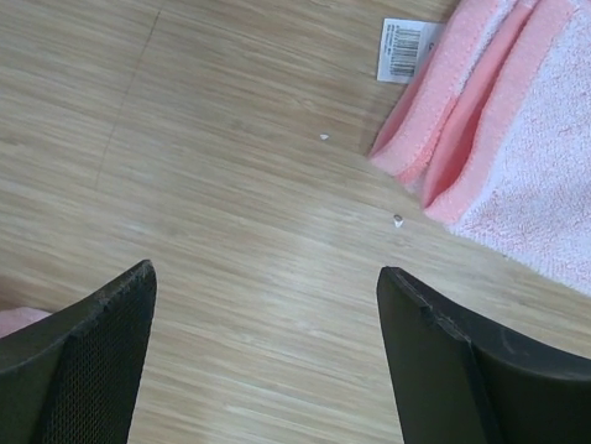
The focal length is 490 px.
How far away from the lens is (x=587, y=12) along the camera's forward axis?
0.234 meters

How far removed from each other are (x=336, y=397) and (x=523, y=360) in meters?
0.243

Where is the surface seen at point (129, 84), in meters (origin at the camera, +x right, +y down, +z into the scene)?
(-0.088, -0.072, 0.252)

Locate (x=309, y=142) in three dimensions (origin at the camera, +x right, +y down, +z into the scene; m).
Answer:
(0.007, -0.042, 0.260)

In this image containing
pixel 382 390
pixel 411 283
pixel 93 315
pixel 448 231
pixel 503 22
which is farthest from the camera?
pixel 382 390

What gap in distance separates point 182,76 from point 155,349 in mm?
163

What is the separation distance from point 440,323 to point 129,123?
21.2cm

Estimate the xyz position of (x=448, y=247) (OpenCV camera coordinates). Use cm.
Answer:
(8.6, 1.5, 27.6)

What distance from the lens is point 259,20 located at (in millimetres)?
243

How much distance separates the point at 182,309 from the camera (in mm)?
288

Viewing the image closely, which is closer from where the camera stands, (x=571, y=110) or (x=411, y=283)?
(x=411, y=283)

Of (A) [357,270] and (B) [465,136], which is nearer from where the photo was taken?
(B) [465,136]

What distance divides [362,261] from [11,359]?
0.220m

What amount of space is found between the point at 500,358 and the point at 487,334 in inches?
0.57

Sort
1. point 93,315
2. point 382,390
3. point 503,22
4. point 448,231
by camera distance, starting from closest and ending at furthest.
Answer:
point 93,315 → point 503,22 → point 448,231 → point 382,390

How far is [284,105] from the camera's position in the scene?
255 mm

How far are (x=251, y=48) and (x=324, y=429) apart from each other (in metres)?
0.234

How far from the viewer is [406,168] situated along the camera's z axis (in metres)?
0.260

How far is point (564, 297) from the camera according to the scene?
0.284 meters

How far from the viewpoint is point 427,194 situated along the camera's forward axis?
25.2 centimetres

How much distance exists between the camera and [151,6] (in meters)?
0.241

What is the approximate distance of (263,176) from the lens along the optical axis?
0.265 metres

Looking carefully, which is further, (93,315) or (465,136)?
(465,136)
